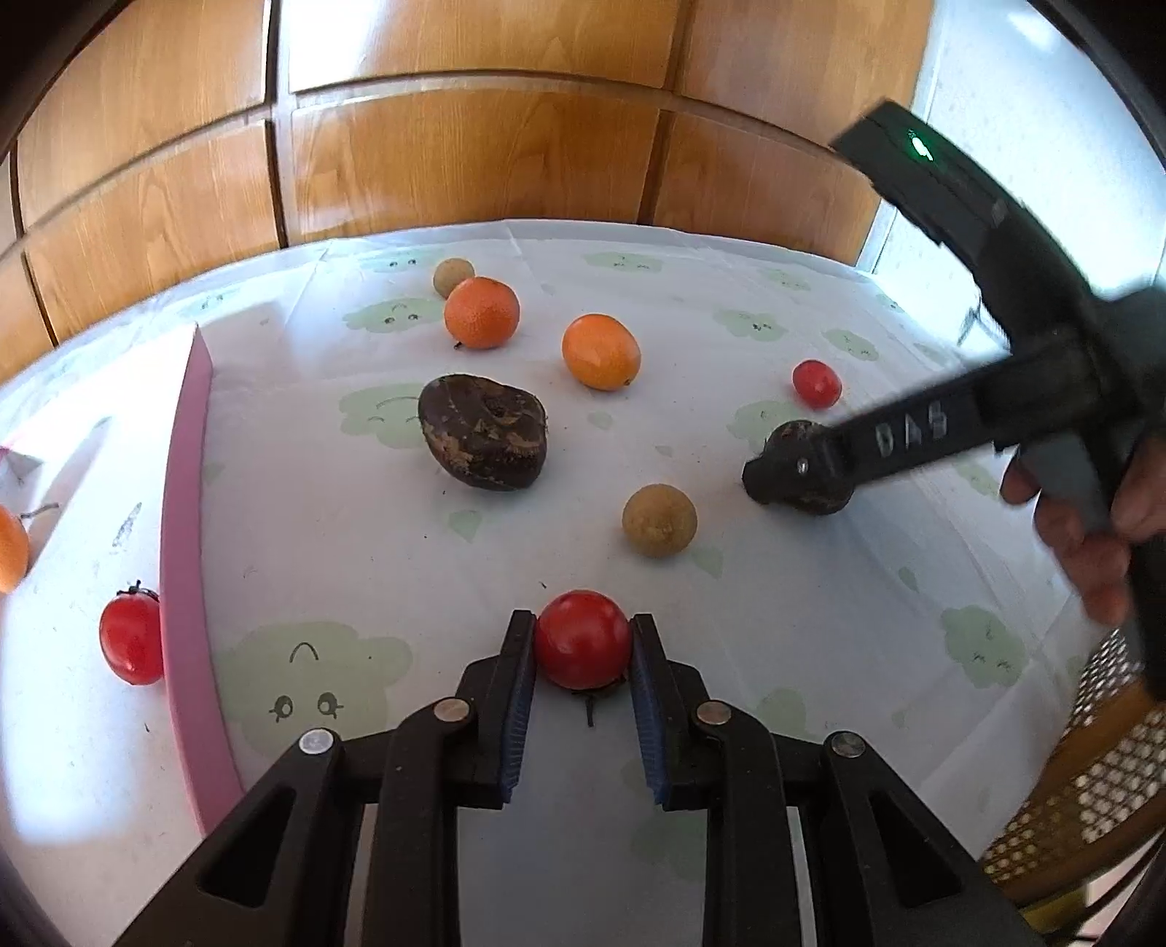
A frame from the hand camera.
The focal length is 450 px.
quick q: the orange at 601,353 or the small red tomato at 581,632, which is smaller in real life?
small red tomato
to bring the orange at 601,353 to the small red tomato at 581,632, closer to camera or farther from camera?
closer
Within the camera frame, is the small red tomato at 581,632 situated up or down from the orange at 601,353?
down
